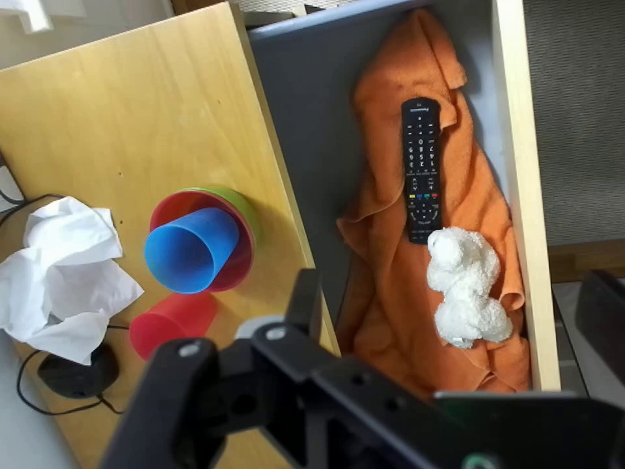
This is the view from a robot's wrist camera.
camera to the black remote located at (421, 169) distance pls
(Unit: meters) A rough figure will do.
0.67 meters
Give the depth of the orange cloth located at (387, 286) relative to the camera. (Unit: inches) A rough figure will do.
30 inches
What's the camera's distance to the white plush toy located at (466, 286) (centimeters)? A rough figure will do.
64 centimeters
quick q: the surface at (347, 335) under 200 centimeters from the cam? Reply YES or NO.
YES
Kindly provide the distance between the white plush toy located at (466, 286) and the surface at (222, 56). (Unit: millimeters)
420 millimeters
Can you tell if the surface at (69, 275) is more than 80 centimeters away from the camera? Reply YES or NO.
NO
